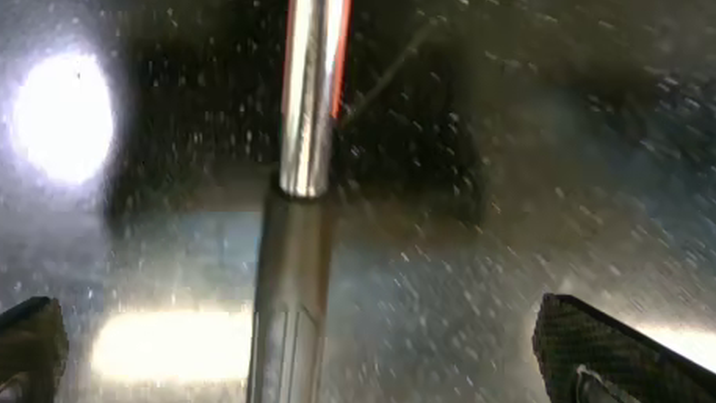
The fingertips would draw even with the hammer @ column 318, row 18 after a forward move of 1.3 in.
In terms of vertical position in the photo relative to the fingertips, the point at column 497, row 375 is further down.
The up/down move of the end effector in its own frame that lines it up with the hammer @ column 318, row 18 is 1.9 in up.
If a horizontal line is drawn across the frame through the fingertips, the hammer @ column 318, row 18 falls above it.
